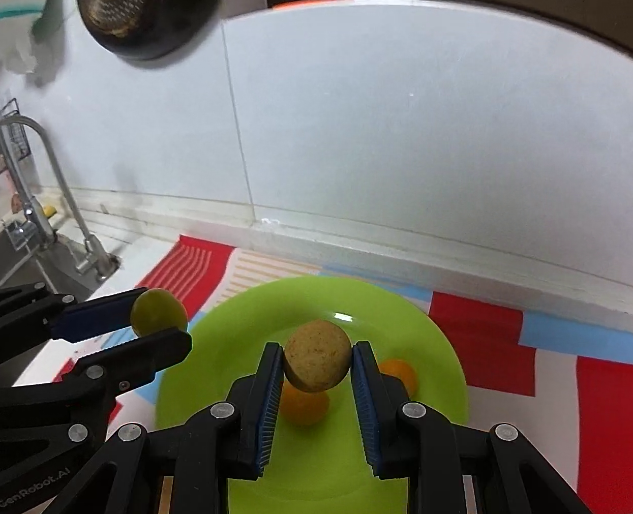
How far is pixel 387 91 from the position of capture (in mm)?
194

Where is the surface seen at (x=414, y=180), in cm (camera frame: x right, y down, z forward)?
(7.5, -5.9, 22.9)

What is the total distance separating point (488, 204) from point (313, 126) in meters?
0.15

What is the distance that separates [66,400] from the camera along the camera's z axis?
7.1cm

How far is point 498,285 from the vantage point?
0.23 metres

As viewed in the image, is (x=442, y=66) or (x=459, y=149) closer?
(x=442, y=66)

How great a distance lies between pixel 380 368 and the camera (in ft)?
0.63

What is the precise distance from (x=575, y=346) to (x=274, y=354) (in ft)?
0.88

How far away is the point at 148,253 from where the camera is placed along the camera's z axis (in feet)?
1.22

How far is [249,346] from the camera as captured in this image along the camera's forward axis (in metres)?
0.24

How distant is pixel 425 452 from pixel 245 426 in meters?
0.05

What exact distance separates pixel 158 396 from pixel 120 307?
98mm

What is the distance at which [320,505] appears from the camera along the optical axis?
0.461ft

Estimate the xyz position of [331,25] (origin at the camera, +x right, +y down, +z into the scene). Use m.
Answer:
(0.011, -0.162, 0.175)

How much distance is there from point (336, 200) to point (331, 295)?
82mm

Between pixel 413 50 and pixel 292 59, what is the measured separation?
3.56 inches

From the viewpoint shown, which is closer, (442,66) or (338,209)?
(442,66)

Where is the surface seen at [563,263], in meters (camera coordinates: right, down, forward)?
(0.210, 0.003, 0.206)

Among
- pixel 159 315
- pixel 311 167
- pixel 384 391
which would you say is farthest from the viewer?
pixel 311 167

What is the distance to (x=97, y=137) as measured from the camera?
1.143ft

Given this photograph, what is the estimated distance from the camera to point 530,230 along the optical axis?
0.679ft

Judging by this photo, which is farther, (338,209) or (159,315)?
(338,209)

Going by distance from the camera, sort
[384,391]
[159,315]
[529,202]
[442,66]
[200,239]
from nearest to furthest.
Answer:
[384,391]
[159,315]
[442,66]
[529,202]
[200,239]
